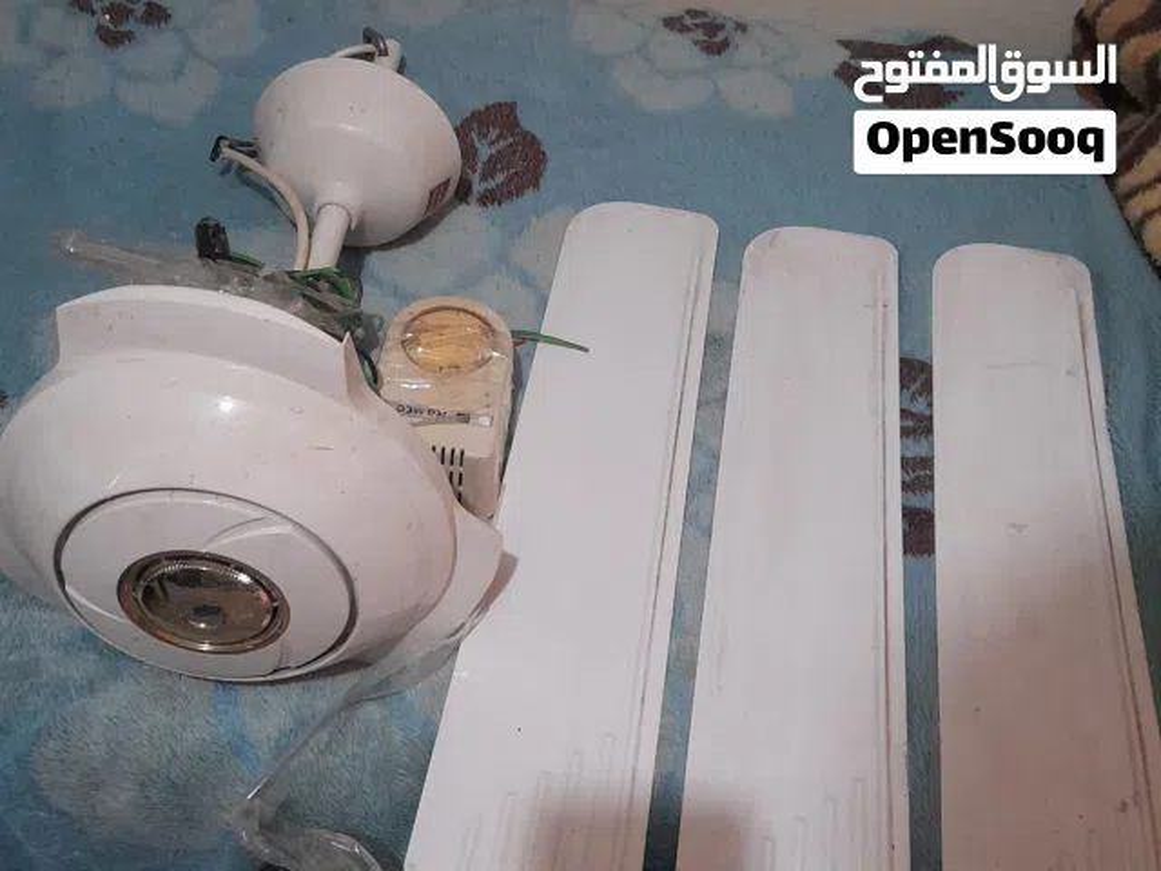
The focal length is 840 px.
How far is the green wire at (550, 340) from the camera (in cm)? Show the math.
Endpoints: (512, 340), (588, 348)
Actual span ≈ 5.8 cm
Span in pixels = √((588 − 512)² + (348 − 340)²) = 76 px
Distance = focal length × actual span ÷ span in pixels = 840 × 5.8 ÷ 76 = 64.1 cm
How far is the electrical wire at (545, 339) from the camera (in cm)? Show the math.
Endpoints: (512, 340), (588, 348)
Actual span ≈ 5.8 cm
Span in pixels = √((588 − 512)² + (348 − 340)²) = 76 px
Distance = focal length × actual span ÷ span in pixels = 840 × 5.8 ÷ 76 = 64.1 cm
